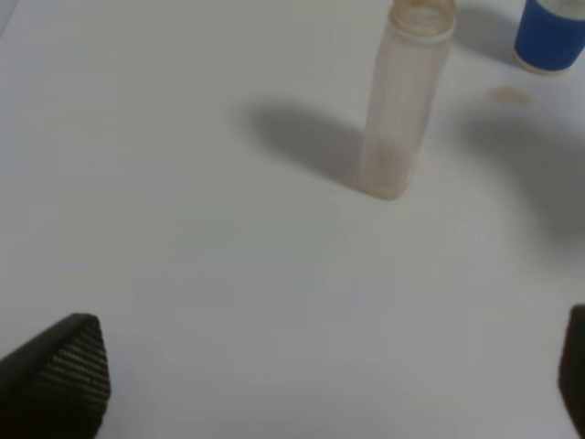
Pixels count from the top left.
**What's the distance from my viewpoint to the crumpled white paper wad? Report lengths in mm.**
I don't see a crumpled white paper wad.

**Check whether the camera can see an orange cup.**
No

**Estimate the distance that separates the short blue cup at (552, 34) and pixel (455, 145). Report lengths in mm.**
Around 143 mm

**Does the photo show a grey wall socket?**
No

